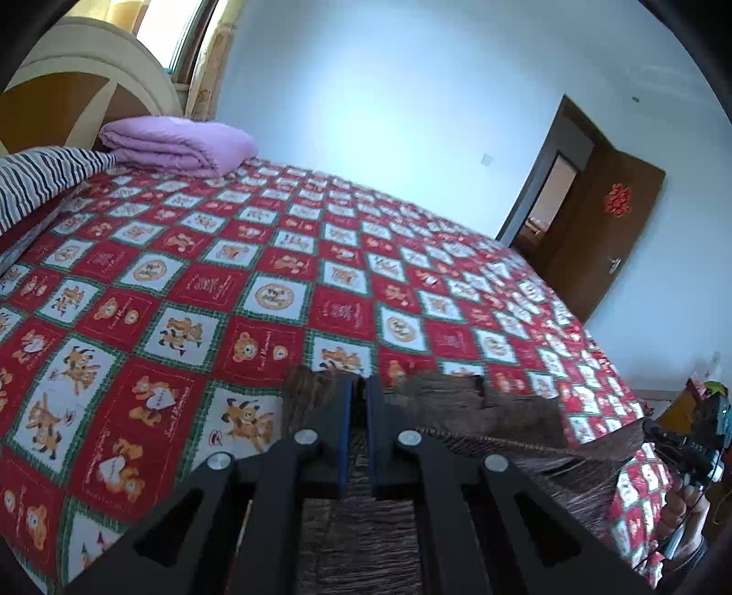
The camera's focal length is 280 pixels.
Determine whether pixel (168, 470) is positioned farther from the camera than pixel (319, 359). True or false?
False
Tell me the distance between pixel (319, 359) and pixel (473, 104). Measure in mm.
2209
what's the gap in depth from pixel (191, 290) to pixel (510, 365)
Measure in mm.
121
